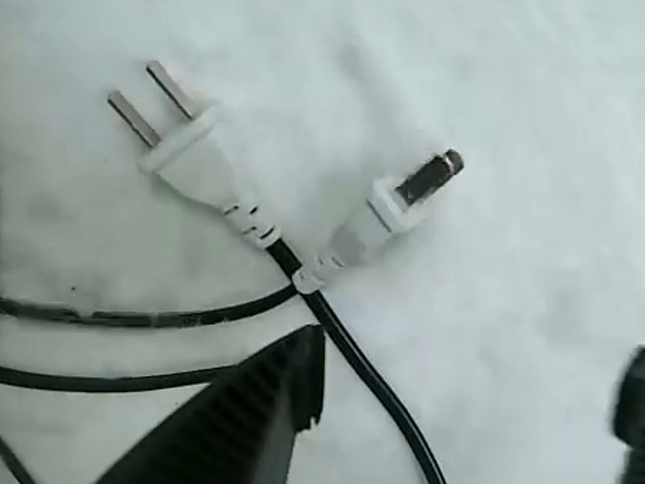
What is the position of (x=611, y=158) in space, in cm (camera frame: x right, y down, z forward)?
(7.1, -2.1, 15.5)

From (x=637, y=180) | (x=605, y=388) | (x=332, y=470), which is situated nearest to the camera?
(x=637, y=180)

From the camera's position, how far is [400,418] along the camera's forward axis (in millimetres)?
186

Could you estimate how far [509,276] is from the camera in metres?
0.170

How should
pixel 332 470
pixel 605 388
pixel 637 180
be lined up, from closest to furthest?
pixel 637 180 < pixel 605 388 < pixel 332 470

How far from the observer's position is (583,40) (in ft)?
0.483

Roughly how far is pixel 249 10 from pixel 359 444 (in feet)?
0.412

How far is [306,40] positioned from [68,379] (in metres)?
0.122

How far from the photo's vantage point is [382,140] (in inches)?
6.38

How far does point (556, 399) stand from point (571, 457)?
0.021m

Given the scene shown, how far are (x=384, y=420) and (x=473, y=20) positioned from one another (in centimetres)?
11.4

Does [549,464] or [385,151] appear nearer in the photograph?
[385,151]

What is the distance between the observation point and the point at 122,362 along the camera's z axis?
0.196 metres

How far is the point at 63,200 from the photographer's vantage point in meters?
0.180

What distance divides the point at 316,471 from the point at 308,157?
0.328 feet

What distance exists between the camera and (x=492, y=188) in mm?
162

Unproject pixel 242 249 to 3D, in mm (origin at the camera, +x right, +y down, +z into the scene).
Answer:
(-22, 2, 178)

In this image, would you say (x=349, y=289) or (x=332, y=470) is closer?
(x=349, y=289)

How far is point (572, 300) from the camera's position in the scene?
169 millimetres

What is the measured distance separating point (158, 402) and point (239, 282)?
50 millimetres

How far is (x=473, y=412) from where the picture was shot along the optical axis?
0.186m

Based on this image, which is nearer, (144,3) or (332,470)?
(144,3)

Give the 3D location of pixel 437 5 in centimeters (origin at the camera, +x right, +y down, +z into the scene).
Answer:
(2.6, -5.4, 15.0)
